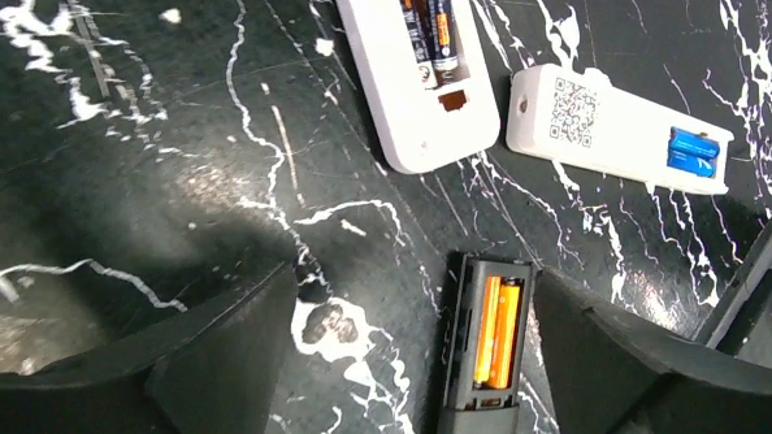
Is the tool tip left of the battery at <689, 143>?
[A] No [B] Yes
B
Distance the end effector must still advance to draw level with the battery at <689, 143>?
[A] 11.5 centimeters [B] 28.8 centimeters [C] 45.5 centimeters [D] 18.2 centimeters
A
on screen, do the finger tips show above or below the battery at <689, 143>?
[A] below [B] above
A
